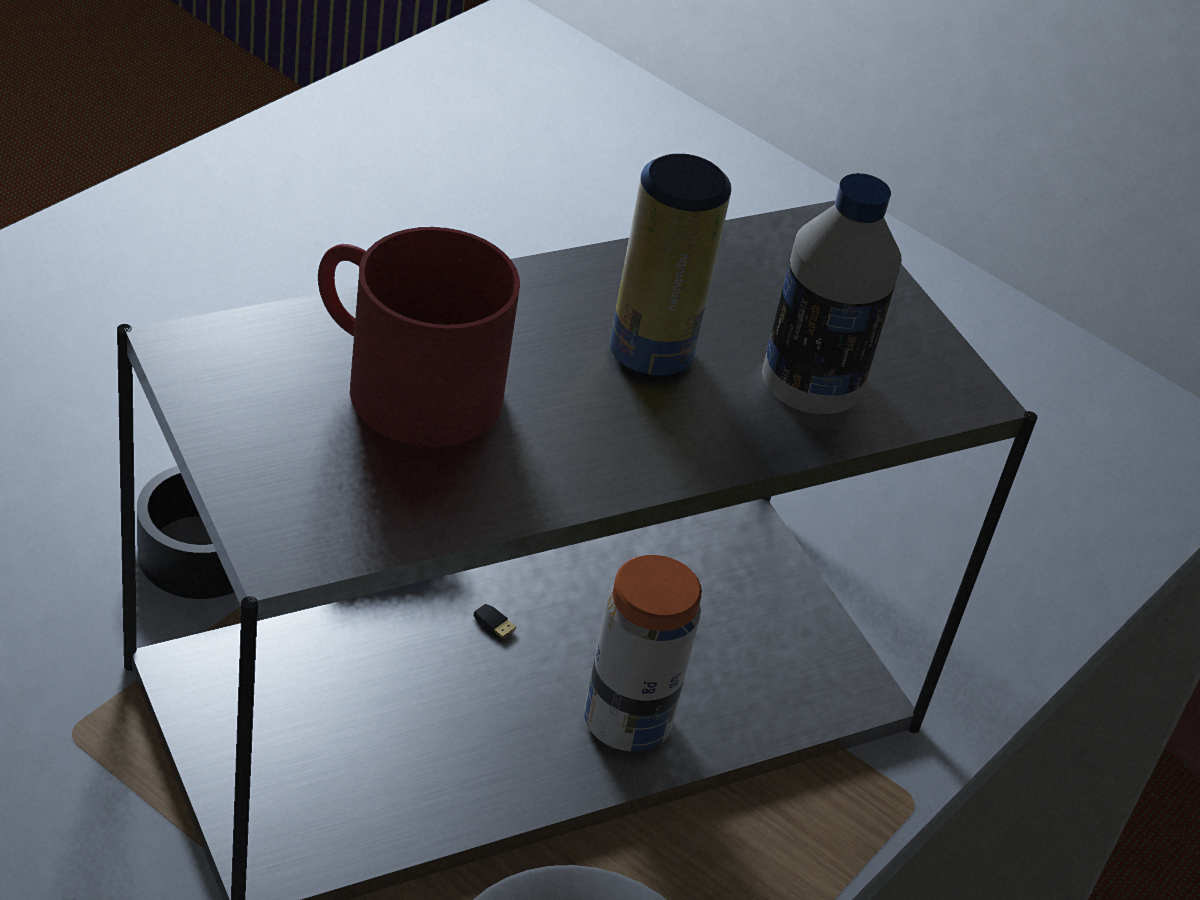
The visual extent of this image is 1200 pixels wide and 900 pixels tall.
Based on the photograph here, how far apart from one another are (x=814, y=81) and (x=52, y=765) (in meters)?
0.973

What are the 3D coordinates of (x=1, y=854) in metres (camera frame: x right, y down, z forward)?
(-0.378, 0.255, 1.333)

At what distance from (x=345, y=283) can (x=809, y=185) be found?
18.62 inches

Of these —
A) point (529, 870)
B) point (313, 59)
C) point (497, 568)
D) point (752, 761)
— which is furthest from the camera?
point (313, 59)

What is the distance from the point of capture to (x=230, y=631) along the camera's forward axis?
147.1cm

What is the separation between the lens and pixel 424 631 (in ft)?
4.909

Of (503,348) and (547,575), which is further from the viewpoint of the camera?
(547,575)

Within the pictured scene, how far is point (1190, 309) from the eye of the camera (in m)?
1.805

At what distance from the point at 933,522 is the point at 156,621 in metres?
0.611

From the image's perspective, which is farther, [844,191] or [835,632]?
[835,632]

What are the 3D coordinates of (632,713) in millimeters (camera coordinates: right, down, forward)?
(22, 176, 1408)

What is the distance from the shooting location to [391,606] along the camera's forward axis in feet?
4.951

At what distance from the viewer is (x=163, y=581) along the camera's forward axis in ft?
4.939

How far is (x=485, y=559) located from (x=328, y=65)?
99.67 inches

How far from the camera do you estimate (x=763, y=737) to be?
1.468m

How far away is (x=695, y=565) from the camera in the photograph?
158.2 cm

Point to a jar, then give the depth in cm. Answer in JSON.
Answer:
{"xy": [643, 652], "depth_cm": 136.7}

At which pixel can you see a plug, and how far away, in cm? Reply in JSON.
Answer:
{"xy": [494, 621], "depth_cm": 150.3}

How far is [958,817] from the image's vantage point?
7.561 ft
